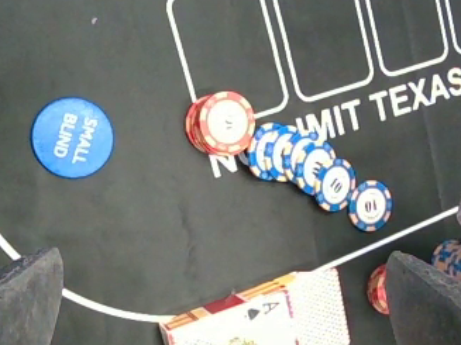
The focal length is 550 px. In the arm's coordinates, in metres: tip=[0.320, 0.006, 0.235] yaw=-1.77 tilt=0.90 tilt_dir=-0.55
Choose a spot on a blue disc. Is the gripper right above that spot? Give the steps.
Blue disc: pixel (72, 135)
Where the gripper would land: (86, 208)
Error right in the picture: about -0.009 m
Error up in the picture: about 0.045 m
Picture right, in the arm's axes = (cos(yaw), sin(yaw)) = (cos(-1.77), sin(-1.77)) = (-0.198, -0.980)
Picture up, in the arm's axes = (-sin(yaw), cos(yaw)) = (0.980, -0.198)
Move = error right * picture right + error up * picture up = -0.009 * (-0.198, -0.980) + 0.045 * (0.980, -0.198) = (0.046, 0.000) m
New position = tip + move = (0.320, 0.006) + (0.046, 0.000) = (0.366, 0.006) m
Distance to move = sqrt(0.046^2 + 0.000^2) = 0.046 m
Lined up (within 0.02 m)? 0.046 >= 0.02, so no
